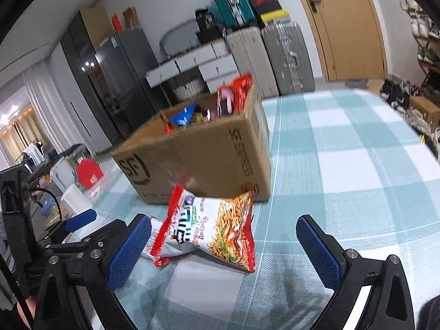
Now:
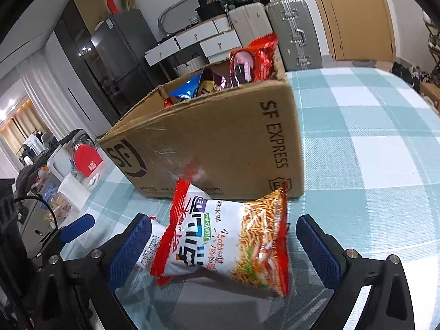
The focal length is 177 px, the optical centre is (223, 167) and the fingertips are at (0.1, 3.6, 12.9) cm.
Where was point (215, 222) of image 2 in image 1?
[199, 212]
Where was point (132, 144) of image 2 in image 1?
[141, 157]
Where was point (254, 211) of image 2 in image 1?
[227, 204]
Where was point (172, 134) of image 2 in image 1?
[172, 152]
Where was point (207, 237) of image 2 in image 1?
[193, 222]
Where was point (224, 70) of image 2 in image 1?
[211, 103]
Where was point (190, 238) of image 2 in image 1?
[182, 223]
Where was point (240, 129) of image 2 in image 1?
[218, 148]
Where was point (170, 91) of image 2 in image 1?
[170, 117]
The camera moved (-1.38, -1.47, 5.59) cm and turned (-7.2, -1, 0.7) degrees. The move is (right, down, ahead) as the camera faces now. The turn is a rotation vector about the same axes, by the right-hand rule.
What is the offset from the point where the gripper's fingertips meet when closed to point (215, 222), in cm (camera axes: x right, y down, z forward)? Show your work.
In image 1: (199, 212)
Lens distortion: small
Corrected for the turn = (199, 212) rotated by (7.2, 1, -0.7) degrees = (203, 189)
Disparity in y = 189 − 222 = -33 px
Pixels from centre = 189 − 167 = 22 px
Depth = (focal length × move down − pixels from centre × move ahead) / disparity = (177 × (-1.47) − 22 × 5.59) / (-33) = (-260.19 − 122.98) / (-33) = -383.17 / (-33) = 11.6 cm
Right of the camera = (x − centre x) × depth / focal length = (215 − 223) × 11.6 / 177 = -0.5 cm
Down from the camera = (y − centre y) × depth / focal length = (222 − 167) × 11.6 / 177 = 3.6 cm
From the fingertips = (right, down, depth) − fingertips = (-0.5, 3.6, 11.6) − (0.1, 3.6, 12.9) = (-0.6, 0.0, -1.3) cm
Would closing now pinch that exact spot? yes
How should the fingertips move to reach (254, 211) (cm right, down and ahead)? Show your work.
In image 1: (227, 204)
Lens distortion: small
Corrected for the turn = (227, 204) rotated by (7.2, 1, -0.7) degrees = (230, 181)
Disparity in y = 181 − 211 = -30 px
Pixels from centre = 181 − 167 = 14 px
Depth = (focal length × move down − pixels from centre × move ahead) / disparity = (177 × (-1.47) − 14 × 5.59) / (-30) = (-260.19 − 78.26) / (-30) = -338.45 / (-30) = 11.3 cm
Right of the camera = (x − centre x) × depth / focal length = (254 − 223) × 11.3 / 177 = 2.0 cm
Down from the camera = (y − centre y) × depth / focal length = (211 − 167) × 11.3 / 177 = 2.8 cm
From the fingertips = (right, down, depth) − fingertips = (2.0, 2.8, 11.3) − (0.1, 3.6, 12.9) = (1.9, -0.8, -1.6) cm
Would closing now pinch that exact spot? maybe
